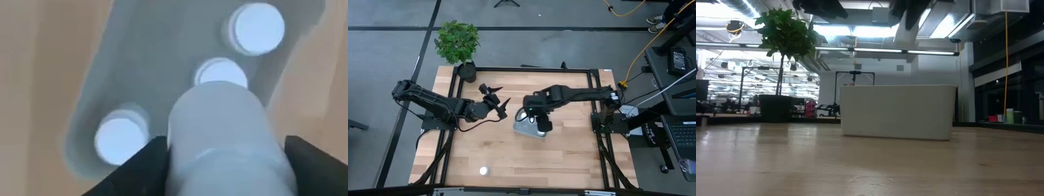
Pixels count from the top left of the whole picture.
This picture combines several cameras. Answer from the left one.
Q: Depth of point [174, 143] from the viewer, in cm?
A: 9.6 centimeters
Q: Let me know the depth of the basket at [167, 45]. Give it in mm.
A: 299 millimeters
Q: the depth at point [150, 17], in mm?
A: 296 millimeters
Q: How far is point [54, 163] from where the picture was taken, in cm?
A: 31.2 centimeters
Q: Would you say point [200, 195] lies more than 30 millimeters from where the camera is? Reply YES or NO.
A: YES
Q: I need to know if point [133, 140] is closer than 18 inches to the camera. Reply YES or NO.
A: YES
